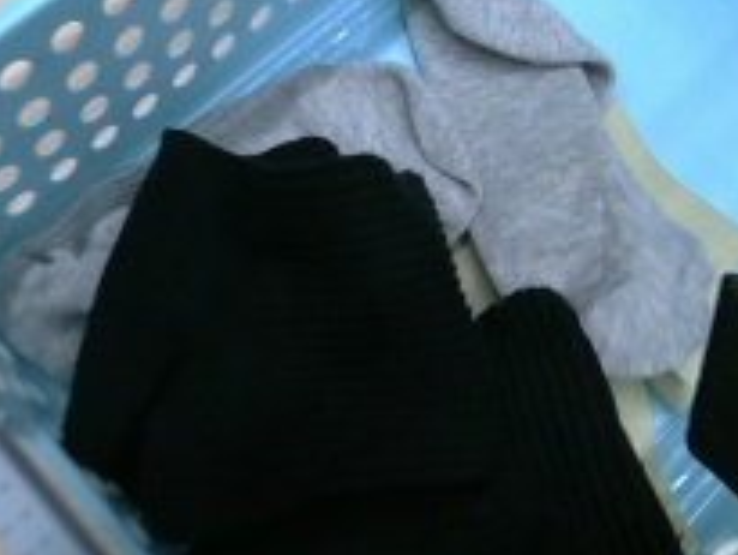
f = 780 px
Let me know the depth of the grey socks located at 531,174. (in inches) Write numbers in words. Nine inches
Could you figure out which of the point at 718,246 and the point at 88,34 is farther away? The point at 718,246
Guess how far the point at 131,542 is from the lens. (in inches) Write numbers in words. Six inches
i need the depth for the point at 520,27
(in inches) Write numbers in words. Ten inches
